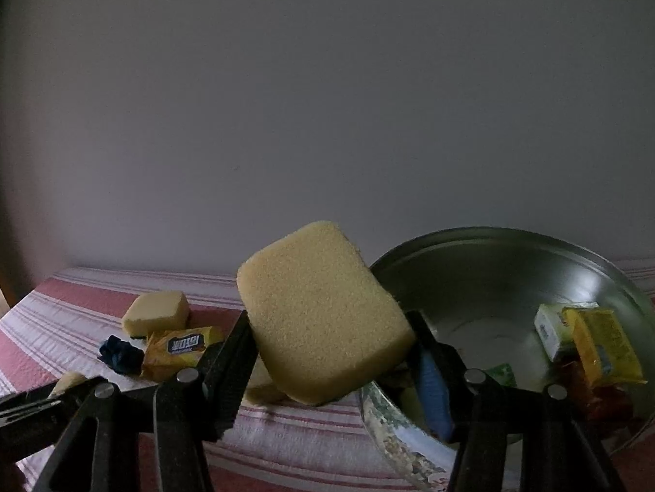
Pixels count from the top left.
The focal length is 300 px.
Q: Relative to the camera, is the yellow packet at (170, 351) closer or farther than the yellow sponge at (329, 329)?
A: farther
Q: At a 3 cm opening, is the yellow sponge too wide for the gripper fingers? Return a boolean.
A: true
Q: Which side of the image would the metal bowl at (477, 285) move toward on its way to the yellow sponge, the left or the right?
A: left
Q: To get to the yellow sponge, which way along the depth axis does the metal bowl at (477, 285) move, closer to the camera or farther from it?
A: closer
Q: Direction check: does moving the yellow packet to the metal bowl at (477, 285) mean going left or right in the image?
A: right
